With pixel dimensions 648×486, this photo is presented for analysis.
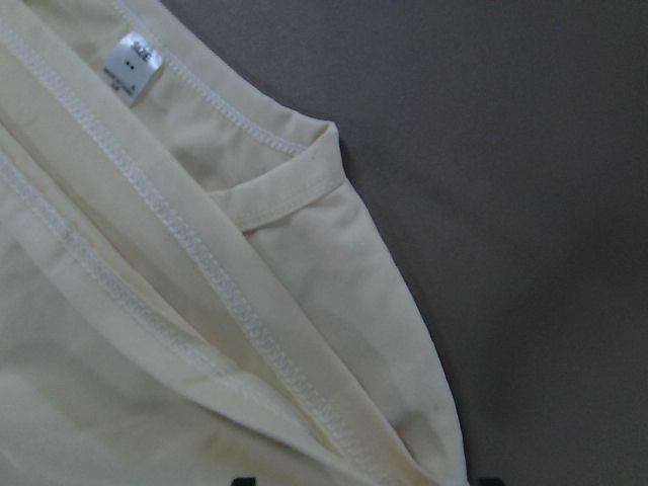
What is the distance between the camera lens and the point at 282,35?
0.597 feet

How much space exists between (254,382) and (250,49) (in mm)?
127

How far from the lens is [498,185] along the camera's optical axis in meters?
0.168

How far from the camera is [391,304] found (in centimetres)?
16.8

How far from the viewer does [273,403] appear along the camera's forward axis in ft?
0.552

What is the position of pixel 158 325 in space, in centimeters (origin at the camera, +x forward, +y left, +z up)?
(17.7, 6.3, -3.2)

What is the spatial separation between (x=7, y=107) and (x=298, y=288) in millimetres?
145

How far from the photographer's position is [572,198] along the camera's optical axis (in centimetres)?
16.5

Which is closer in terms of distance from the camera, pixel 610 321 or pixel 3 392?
pixel 610 321

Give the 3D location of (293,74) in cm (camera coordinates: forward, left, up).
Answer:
(18.0, 1.2, 6.4)

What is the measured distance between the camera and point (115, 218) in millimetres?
184

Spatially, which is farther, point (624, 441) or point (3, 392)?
point (3, 392)

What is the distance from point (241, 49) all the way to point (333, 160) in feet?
0.192

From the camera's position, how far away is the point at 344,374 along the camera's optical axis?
16.8cm

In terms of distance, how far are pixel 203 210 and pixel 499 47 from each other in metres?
0.126

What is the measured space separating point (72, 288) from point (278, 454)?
0.103 meters

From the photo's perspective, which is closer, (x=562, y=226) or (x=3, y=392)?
(x=562, y=226)

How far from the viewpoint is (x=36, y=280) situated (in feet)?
0.615

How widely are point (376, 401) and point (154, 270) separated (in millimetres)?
97

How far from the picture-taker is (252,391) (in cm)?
16.9

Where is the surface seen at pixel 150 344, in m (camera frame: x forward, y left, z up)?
(0.177, 0.066, -0.039)
